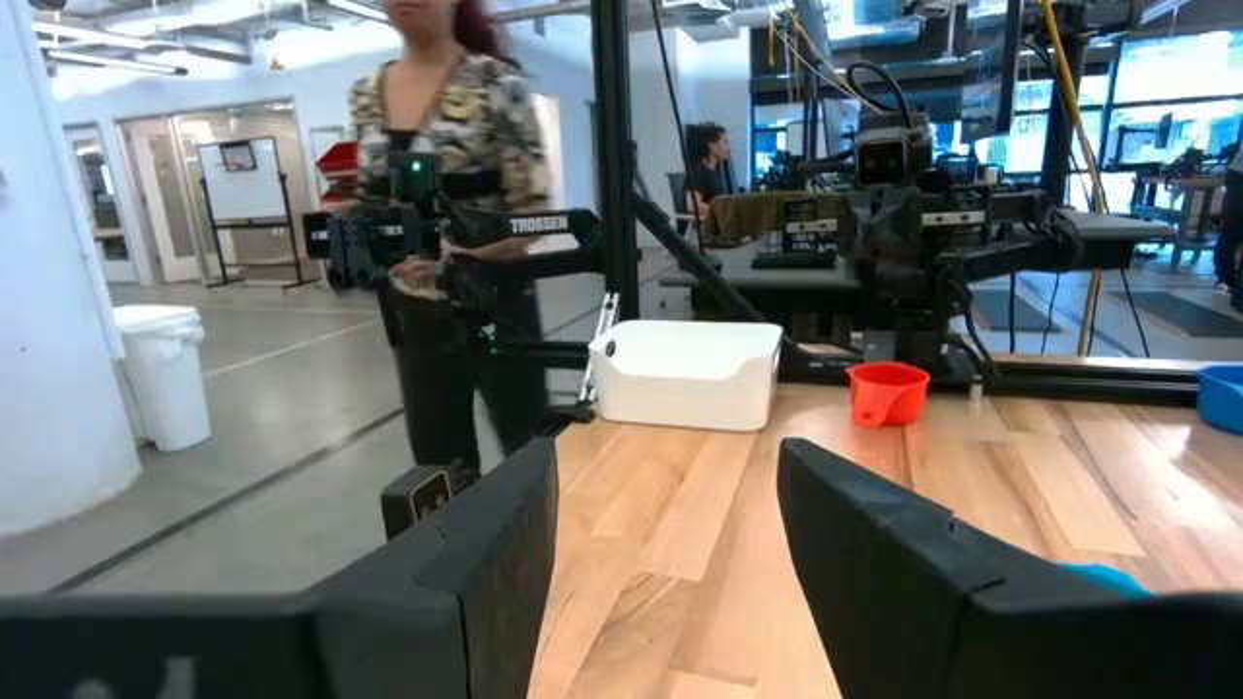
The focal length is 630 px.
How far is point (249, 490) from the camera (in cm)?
239.2
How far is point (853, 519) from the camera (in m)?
0.081
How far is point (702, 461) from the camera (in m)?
0.576
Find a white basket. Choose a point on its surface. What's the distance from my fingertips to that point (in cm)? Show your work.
Where the fingertips would meet: pixel (677, 461), depth ~ 10.9 cm
White basket: pixel (684, 375), depth ~ 63.0 cm
Forward = object depth - fingertip depth = 63.0 - 10.9 = 52.1 cm
Right of the fingertips ~ 5.8 cm
Down from the fingertips ~ 0.3 cm
Total distance = sqrt(forward**2 + right**2 + down**2) = sqrt(52.1**2 + 5.8**2 + 0.3**2) = 52.4 cm
